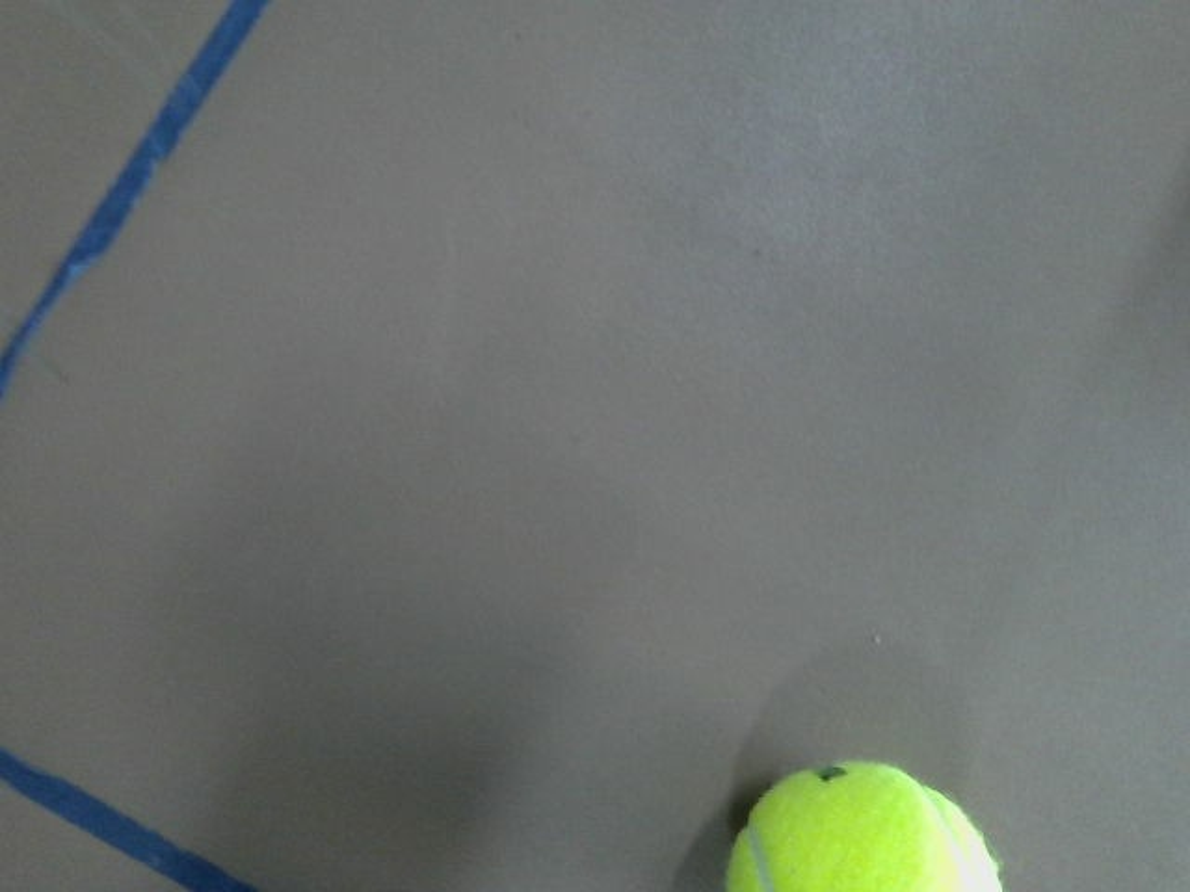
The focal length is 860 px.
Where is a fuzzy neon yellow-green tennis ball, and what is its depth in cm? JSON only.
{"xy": [848, 826], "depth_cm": 21.3}
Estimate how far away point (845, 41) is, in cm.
27.1
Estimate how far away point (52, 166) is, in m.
0.262
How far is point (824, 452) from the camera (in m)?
0.266
